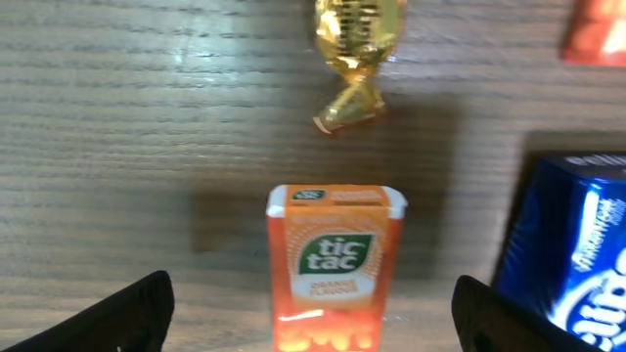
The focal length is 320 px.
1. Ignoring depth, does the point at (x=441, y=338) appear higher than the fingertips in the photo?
No.
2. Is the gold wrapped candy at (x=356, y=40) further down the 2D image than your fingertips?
No.
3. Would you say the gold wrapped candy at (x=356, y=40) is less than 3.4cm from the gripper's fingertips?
No.
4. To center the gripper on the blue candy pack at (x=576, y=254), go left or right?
I'm going with right.
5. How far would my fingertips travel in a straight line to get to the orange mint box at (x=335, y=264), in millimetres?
That's about 14mm.
